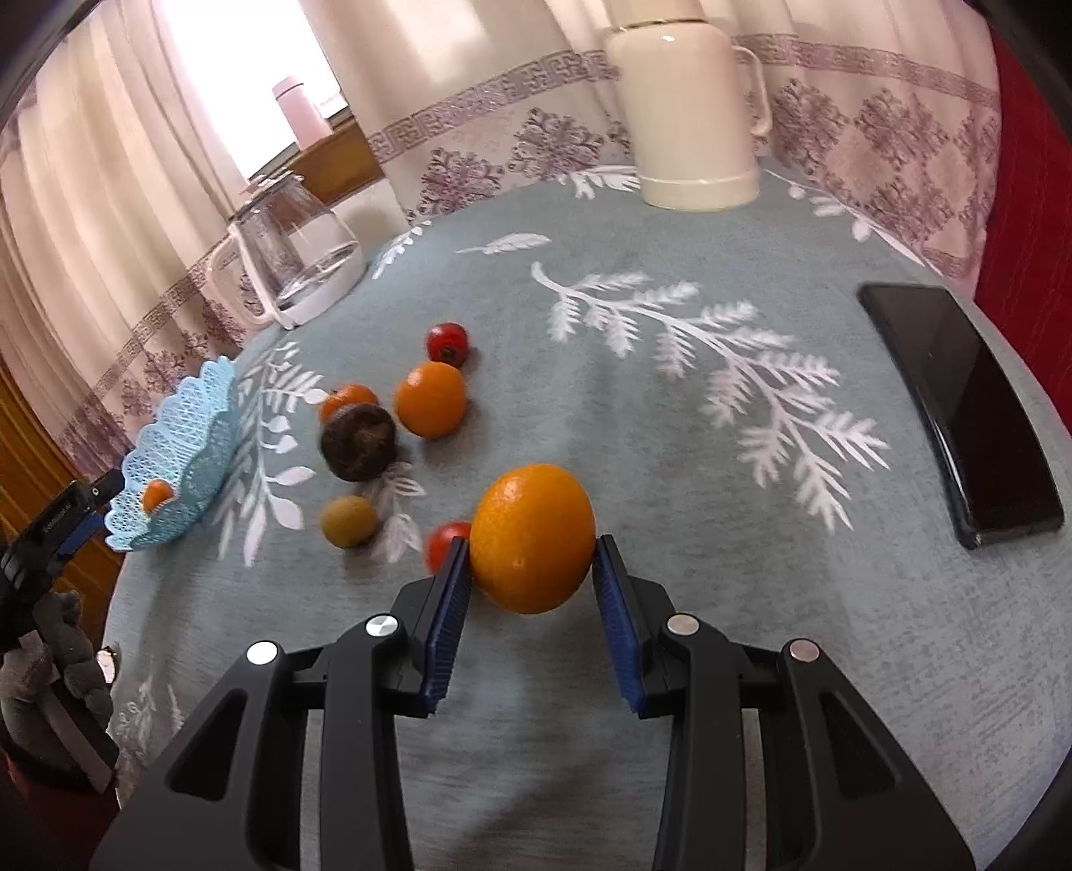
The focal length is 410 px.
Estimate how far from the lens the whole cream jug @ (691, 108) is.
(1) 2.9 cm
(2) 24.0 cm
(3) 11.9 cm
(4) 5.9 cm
(2) 24.0 cm
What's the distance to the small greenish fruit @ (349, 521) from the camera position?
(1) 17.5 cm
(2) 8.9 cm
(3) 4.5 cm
(1) 17.5 cm
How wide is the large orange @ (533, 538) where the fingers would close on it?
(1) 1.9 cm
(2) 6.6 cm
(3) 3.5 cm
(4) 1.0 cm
(3) 3.5 cm
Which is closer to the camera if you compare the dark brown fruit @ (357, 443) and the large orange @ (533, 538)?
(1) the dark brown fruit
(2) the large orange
(2) the large orange
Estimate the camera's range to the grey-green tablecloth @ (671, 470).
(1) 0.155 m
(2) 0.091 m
(1) 0.155 m
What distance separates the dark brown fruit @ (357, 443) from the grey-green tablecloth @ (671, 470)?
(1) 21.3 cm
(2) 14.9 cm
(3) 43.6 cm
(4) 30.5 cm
(2) 14.9 cm
